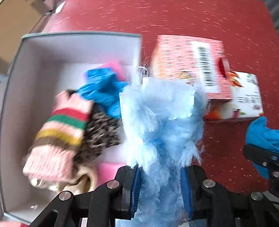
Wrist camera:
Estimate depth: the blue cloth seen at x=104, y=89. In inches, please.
9.0in.
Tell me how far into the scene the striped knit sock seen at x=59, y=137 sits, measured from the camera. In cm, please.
Around 21.6cm.
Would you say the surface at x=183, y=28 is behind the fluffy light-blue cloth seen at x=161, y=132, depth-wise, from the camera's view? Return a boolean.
true
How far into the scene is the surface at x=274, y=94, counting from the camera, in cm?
33.9cm.
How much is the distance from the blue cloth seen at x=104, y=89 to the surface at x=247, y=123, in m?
My estimate is 0.314m.
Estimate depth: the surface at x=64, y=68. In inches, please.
11.3in from the camera.
